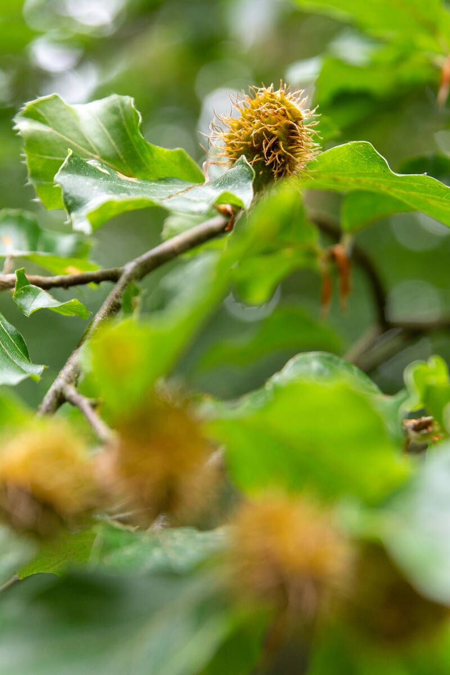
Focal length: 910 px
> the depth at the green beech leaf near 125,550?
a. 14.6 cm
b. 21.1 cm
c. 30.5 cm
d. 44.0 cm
b
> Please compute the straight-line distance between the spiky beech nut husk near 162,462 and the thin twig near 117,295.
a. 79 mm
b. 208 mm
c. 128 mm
a
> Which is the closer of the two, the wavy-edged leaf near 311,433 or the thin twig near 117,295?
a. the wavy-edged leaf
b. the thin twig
a
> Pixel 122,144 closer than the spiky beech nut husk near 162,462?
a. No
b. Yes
a
